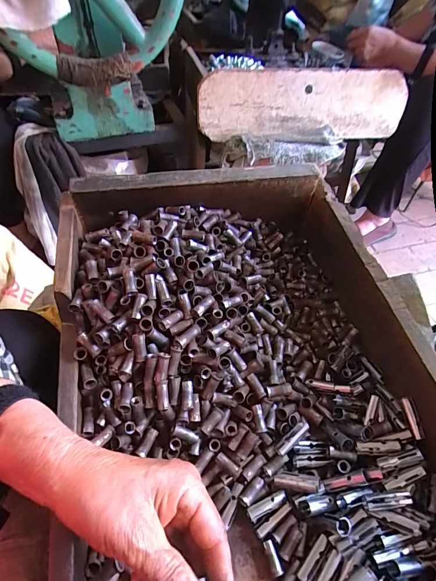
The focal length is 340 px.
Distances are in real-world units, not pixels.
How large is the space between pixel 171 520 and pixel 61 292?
0.711 feet

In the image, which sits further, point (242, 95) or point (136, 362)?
point (242, 95)

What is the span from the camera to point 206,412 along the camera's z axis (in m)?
0.317

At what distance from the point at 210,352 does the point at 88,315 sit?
0.407 feet

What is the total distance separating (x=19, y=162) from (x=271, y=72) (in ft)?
1.907

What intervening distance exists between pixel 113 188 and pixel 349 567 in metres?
0.415

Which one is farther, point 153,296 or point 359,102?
point 359,102

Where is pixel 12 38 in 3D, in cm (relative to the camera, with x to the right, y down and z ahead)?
(-32.9, -40.4, 54.5)

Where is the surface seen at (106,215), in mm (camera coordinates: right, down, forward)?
(-136, -91, 413)

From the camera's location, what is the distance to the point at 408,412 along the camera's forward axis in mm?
315

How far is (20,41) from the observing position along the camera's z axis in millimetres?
555

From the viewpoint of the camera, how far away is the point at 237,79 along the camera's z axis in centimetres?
72.6

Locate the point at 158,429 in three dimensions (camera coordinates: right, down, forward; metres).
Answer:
(-0.054, 0.126, 0.311)

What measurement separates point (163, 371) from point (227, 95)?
66.9 cm

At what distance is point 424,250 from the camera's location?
1.163 metres

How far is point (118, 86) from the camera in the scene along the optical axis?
0.682 metres

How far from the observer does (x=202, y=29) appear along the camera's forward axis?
1.345 m

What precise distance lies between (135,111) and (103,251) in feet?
1.676

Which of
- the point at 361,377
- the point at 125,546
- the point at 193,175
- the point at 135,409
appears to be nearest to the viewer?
the point at 125,546

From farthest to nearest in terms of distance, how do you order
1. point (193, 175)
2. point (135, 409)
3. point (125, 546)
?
1. point (193, 175)
2. point (135, 409)
3. point (125, 546)

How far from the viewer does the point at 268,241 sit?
0.461 m

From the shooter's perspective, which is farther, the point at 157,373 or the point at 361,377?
the point at 361,377

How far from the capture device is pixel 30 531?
0.285 meters
